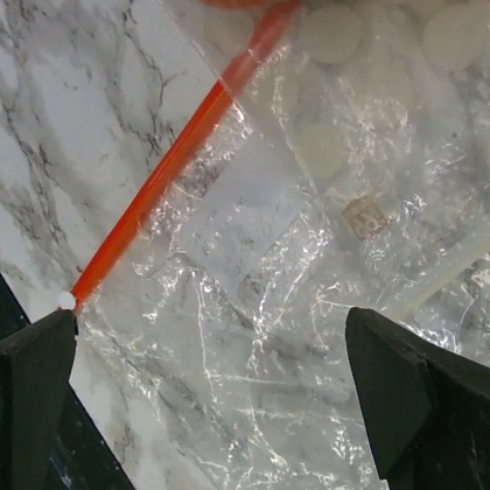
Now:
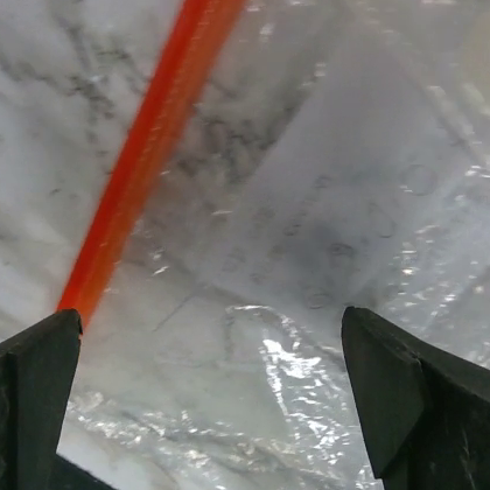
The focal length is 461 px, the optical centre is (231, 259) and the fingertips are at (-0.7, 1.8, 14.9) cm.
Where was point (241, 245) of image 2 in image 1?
[200, 230]
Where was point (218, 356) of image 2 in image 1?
[177, 302]
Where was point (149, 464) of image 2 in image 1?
[116, 390]
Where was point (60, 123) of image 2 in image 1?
[135, 152]
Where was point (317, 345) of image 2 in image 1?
[230, 303]
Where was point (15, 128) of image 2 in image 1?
[115, 152]
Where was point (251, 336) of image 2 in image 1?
[196, 291]
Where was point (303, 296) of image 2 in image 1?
[227, 267]
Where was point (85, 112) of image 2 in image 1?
[148, 150]
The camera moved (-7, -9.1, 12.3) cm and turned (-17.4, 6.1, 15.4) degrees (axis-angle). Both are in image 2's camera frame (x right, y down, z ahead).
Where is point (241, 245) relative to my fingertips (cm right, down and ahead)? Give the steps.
Match in image 1: (200, 230)
Lens distortion: small
With the camera's turn undone = (200, 230) rotated by (17.4, -6.1, -15.4) degrees = (120, 100)
Parallax in y = 100 − 245 = -145 px
Pixels from centre = 100 − 259 = -159 px
Depth = (focal length × move down − pixels from centre × move ahead) / parallax = (461 × (-9.1) − (-159) × 12.3) / (-145) = (-4195.1 − (-1955.7)) / (-145) = -2239.4 / (-145) = 15.4 cm
Right of the camera = (x − centre x) × depth / focal length = (241 − 231) × 15.4 / 461 = 0.3 cm
Down from the camera = (y − centre y) × depth / focal length = (245 − 259) × 15.4 / 461 = -0.5 cm
From the fingertips = (right, down, depth) − fingertips = (0.3, -0.5, 15.4) − (-0.7, 1.8, 14.9) = (1.0, -2.3, 0.5) cm
Between the fingers? no
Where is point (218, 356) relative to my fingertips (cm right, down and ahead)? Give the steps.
Match in image 1: (177, 302)
Lens distortion: small
With the camera's turn undone = (177, 302) rotated by (17.4, -6.1, -15.4) degrees = (120, 182)
Parallax in y = 182 − 356 = -174 px
Pixels from centre = 182 − 259 = -77 px
Depth = (focal length × move down − pixels from centre × move ahead) / parallax = (461 × (-9.1) − (-77) × 12.3) / (-174) = (-4195.1 − (-947.1)) / (-174) = -3248 / (-174) = 18.7 cm
Right of the camera = (x − centre x) × depth / focal length = (218 − 231) × 18.7 / 461 = -0.5 cm
Down from the camera = (y − centre y) × depth / focal length = (356 − 259) × 18.7 / 461 = 3.9 cm
From the fingertips = (right, down, depth) − fingertips = (-0.5, 3.9, 18.7) − (-0.7, 1.8, 14.9) = (0.2, 2.1, 3.8) cm
Between the fingers? no
